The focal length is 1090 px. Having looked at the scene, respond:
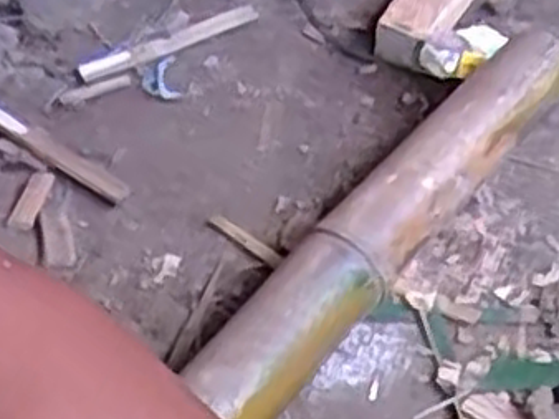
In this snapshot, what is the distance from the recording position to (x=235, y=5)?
1083mm

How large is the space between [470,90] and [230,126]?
0.745 feet

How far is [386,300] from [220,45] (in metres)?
0.358

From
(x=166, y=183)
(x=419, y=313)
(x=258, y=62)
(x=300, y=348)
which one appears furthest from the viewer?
(x=258, y=62)

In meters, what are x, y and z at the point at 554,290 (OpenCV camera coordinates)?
(0.204, 0.060, 0.805)

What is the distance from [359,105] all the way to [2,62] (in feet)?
1.109

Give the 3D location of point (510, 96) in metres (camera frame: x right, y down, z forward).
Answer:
(0.176, -0.086, 0.831)

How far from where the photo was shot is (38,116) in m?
1.006

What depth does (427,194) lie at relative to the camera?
78.4 cm

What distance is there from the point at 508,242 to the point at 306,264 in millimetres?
185

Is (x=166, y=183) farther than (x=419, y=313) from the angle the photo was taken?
Yes

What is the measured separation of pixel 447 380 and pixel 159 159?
33.0 centimetres

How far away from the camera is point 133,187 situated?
91.2 centimetres

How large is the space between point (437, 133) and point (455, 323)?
0.467 feet

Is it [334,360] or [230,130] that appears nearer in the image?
[334,360]

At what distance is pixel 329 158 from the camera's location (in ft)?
3.040

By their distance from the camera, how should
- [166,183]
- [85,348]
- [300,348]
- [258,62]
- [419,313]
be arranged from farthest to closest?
[258,62], [166,183], [419,313], [300,348], [85,348]

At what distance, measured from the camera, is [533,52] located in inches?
34.68

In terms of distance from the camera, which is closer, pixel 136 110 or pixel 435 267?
pixel 435 267

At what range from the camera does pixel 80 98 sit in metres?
1.017

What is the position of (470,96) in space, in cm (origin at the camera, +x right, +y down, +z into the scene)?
(14.7, -8.7, 84.3)

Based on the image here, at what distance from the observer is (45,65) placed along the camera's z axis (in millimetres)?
1039

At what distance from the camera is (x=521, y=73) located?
2.795 feet
